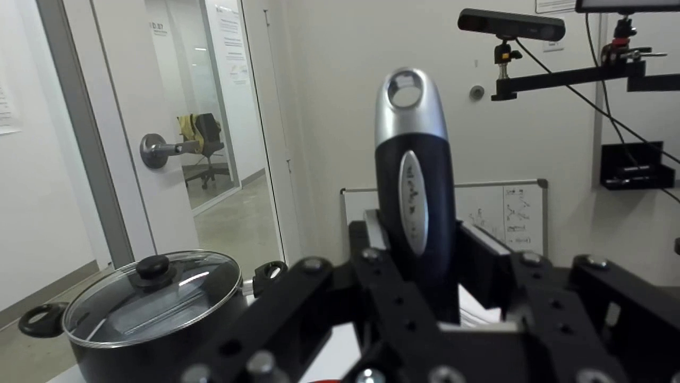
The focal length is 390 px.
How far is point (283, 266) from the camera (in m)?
0.622
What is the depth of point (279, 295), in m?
0.105
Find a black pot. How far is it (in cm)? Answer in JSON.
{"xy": [128, 361], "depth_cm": 48.5}
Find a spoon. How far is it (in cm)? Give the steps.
Pixel: (414, 197)
Opposite edges: (379, 199), (453, 193)
Apparent size = √((453 - 379)² + (199 - 193)²) = 74 px
True size ≈ 2.8 cm
Distance from the camera = focal length × true size / apparent size = 390 × 2.8 / 74 = 14.8 cm
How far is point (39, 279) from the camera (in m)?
2.439
